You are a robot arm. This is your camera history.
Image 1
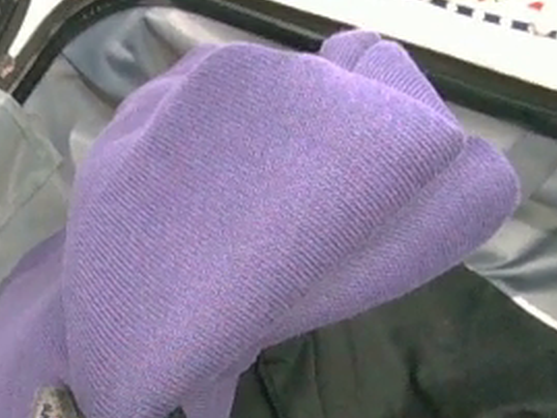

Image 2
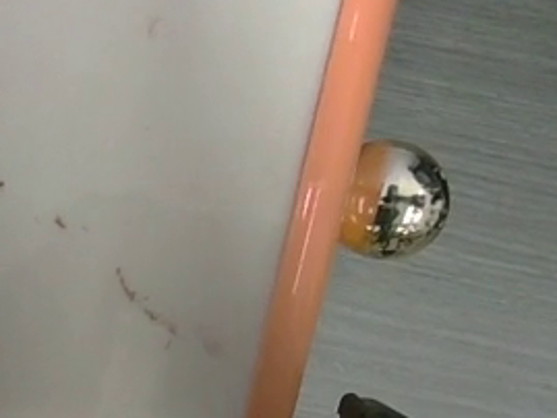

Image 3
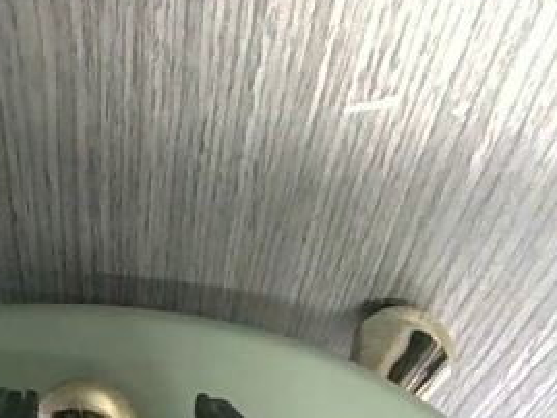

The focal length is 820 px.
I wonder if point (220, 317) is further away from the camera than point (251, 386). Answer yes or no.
yes
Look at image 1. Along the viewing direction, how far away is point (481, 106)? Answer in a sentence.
In camera coordinates, point (481, 106) has a depth of 43.8 centimetres.
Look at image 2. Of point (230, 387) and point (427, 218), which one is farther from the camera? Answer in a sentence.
When point (427, 218) and point (230, 387) are compared by camera distance, the farther is point (427, 218).
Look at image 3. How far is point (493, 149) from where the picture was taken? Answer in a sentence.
The estimated depth of point (493, 149) from the camera is 18.3 centimetres.
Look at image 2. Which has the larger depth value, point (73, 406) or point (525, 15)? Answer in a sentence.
Of the pair point (73, 406) and point (525, 15), the one farther out is point (525, 15).
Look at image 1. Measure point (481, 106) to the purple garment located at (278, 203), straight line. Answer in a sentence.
The straight-line distance between point (481, 106) and the purple garment located at (278, 203) is 34.4 centimetres.
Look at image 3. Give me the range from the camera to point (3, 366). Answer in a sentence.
Relative to the camera, point (3, 366) sits at a depth of 15.8 centimetres.
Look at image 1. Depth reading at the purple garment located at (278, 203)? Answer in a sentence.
Measured from the camera, the purple garment located at (278, 203) is 11.3 centimetres away.
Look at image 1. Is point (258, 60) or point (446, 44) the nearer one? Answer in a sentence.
Looking at point (258, 60) and point (446, 44), what sits nearer the lens is point (258, 60).
